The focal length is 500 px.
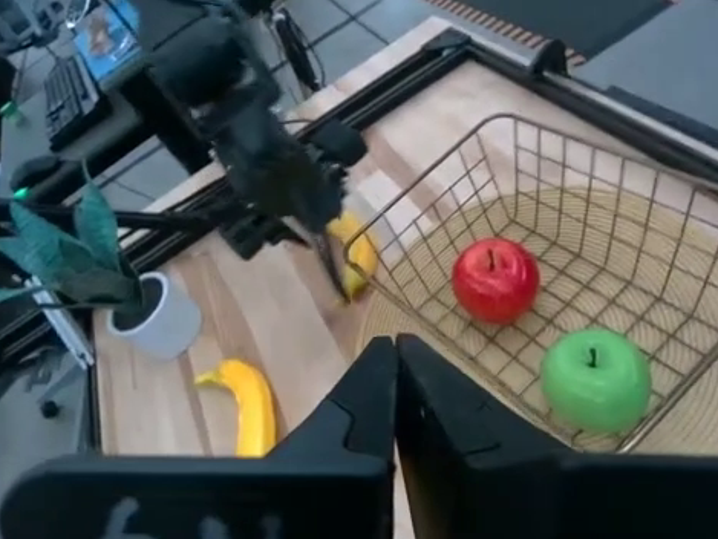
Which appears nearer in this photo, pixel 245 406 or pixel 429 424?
pixel 429 424

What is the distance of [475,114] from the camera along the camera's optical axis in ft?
2.359

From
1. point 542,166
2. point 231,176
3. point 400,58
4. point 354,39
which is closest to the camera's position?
point 231,176

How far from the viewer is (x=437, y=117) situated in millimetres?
749

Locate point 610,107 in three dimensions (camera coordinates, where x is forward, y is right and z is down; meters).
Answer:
(0.617, 0.309, -0.199)

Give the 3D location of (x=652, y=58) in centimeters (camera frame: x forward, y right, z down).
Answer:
(197.7, 115.9, -83.2)

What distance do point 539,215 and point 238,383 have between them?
1.290 feet

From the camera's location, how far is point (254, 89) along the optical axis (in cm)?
41.3

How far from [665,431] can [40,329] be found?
881 millimetres

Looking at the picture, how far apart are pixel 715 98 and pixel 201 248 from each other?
1854 millimetres

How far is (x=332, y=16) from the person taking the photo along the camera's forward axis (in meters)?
3.244

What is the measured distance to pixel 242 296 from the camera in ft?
2.251

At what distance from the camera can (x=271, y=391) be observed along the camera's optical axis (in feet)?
1.870

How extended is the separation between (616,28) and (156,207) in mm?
2213

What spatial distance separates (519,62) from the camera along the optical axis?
73.7cm

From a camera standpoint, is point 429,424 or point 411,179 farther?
point 411,179

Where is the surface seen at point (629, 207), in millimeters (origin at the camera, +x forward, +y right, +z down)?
(531, 287, -66)

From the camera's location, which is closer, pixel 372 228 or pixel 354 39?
pixel 372 228

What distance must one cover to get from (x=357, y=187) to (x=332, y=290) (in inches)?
7.08

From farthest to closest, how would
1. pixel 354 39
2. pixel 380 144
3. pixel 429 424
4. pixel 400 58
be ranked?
1. pixel 354 39
2. pixel 400 58
3. pixel 380 144
4. pixel 429 424

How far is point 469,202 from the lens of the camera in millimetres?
621

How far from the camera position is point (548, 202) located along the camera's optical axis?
1.885ft

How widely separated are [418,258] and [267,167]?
0.256 metres
